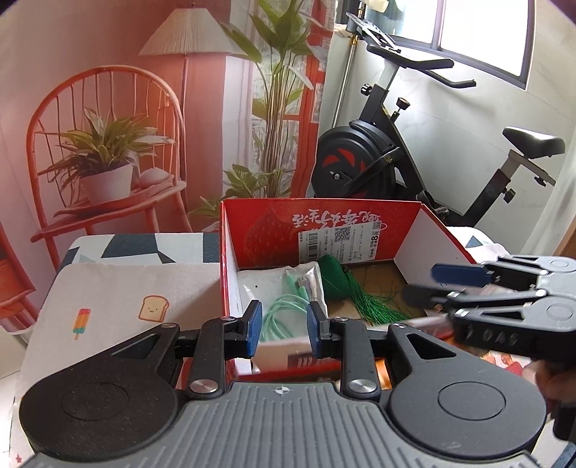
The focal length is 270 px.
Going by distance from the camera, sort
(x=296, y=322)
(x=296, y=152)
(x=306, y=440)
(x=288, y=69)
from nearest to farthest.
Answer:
(x=306, y=440) < (x=296, y=322) < (x=288, y=69) < (x=296, y=152)

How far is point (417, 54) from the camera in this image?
0.947 m

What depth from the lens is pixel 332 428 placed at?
0.046 meters

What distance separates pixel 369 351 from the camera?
0.075m

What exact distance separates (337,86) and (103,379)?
1.567 meters

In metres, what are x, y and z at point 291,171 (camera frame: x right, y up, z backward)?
(0.026, 0.260, -0.966)

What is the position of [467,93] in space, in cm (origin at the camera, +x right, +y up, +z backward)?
(81.8, 66.5, -85.0)

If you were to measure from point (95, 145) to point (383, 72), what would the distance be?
1.050m

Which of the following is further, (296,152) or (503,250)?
(296,152)

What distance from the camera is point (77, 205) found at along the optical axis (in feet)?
1.717

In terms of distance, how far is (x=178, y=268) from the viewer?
407 mm

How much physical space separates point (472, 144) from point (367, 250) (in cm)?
97.7

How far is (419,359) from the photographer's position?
67 mm

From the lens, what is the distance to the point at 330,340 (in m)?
0.099

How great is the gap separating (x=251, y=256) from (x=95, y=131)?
1.580 feet

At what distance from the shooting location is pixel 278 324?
0.304 metres

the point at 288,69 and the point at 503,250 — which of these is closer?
the point at 503,250

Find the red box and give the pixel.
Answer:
(230, 252)
